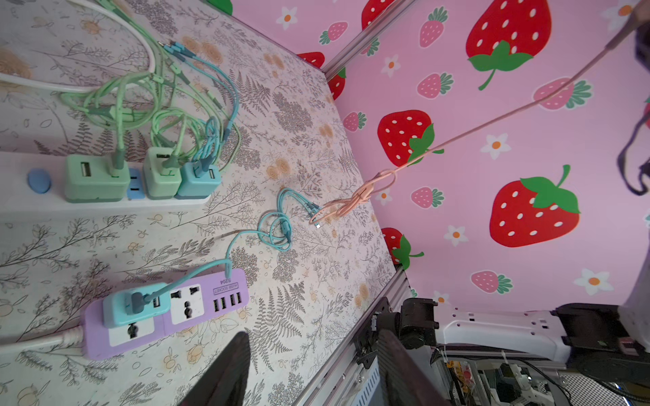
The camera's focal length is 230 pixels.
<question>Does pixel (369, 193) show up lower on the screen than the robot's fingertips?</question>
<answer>no</answer>
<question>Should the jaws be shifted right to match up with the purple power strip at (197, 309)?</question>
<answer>no</answer>
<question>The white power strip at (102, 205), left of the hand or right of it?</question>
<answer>left</answer>
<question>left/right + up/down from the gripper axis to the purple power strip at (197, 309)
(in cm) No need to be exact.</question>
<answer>left 13 centimetres, down 12 centimetres</answer>
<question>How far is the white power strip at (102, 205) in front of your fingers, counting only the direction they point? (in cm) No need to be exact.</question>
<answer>14 centimetres</answer>
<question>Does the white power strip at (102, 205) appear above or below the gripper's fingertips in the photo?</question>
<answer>above</answer>
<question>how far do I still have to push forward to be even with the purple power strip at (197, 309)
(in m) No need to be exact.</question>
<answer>0.12 metres</answer>
